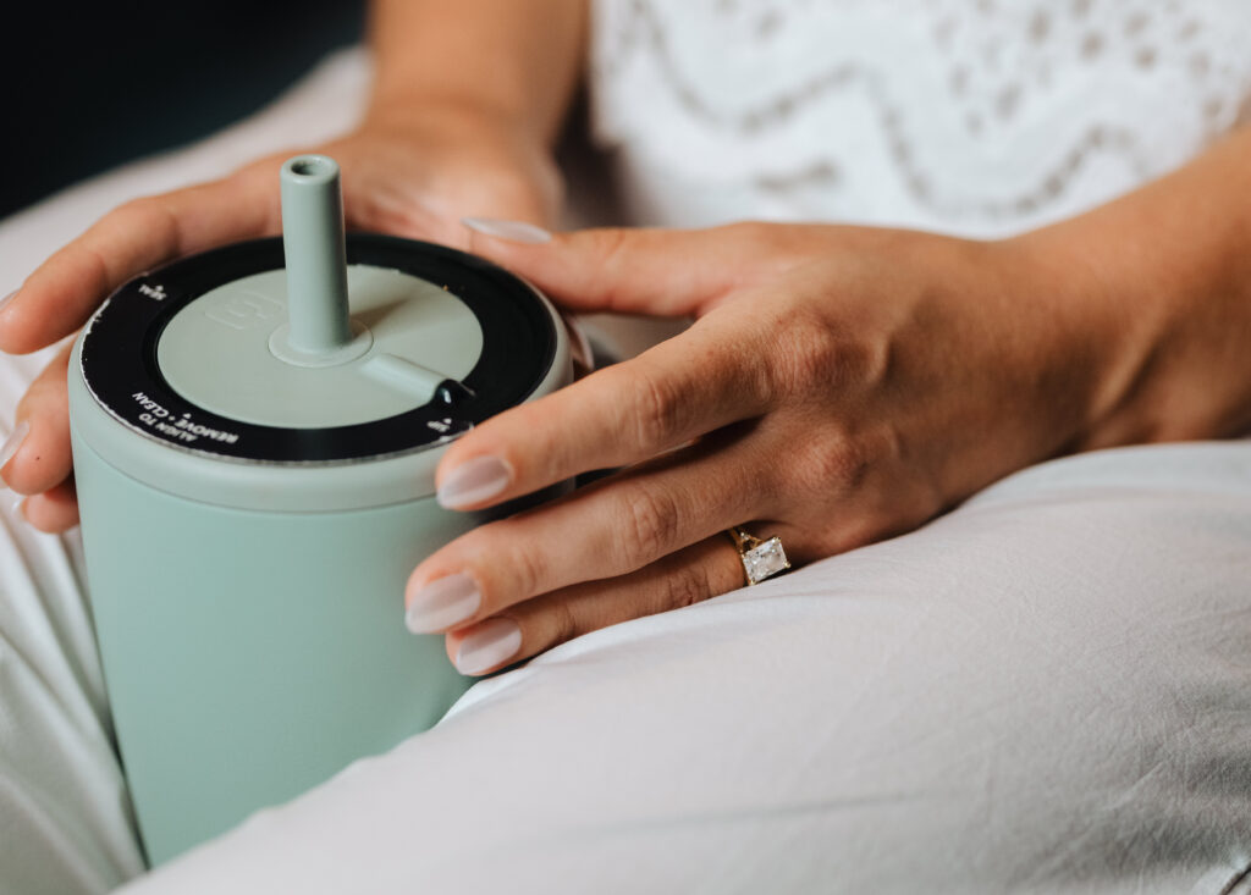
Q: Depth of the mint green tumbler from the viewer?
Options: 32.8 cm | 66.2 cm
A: 32.8 cm
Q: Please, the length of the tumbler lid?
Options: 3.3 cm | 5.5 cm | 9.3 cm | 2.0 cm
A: 9.3 cm
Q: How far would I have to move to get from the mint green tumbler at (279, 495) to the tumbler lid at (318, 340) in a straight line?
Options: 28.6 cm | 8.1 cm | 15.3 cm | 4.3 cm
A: 4.3 cm
